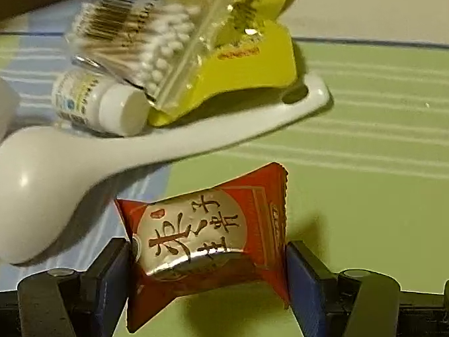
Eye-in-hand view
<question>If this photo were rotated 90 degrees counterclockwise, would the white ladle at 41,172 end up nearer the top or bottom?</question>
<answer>bottom</answer>
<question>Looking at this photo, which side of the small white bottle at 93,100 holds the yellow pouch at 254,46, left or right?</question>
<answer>right</answer>
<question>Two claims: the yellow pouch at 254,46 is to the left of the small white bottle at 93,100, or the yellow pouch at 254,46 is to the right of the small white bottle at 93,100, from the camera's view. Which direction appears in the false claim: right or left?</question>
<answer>left</answer>
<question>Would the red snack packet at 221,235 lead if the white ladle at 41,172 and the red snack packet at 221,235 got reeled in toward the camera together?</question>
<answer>yes</answer>
